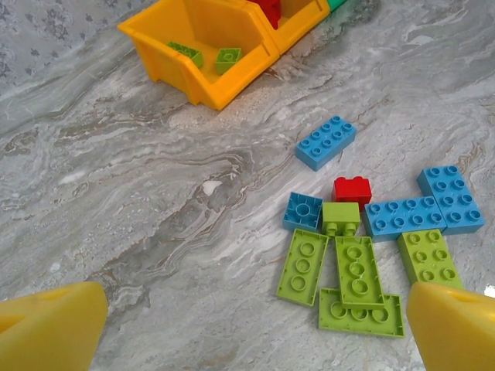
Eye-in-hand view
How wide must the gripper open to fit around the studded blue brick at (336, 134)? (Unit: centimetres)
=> 3.4 centimetres
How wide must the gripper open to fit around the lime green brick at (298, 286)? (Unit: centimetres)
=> 3.0 centimetres
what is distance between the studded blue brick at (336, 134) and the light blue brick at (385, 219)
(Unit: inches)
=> 4.2 inches
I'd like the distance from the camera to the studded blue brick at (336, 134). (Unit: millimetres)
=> 330 millimetres
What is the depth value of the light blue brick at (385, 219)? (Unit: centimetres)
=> 27.1 centimetres
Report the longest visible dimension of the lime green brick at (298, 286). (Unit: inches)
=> 2.5 inches
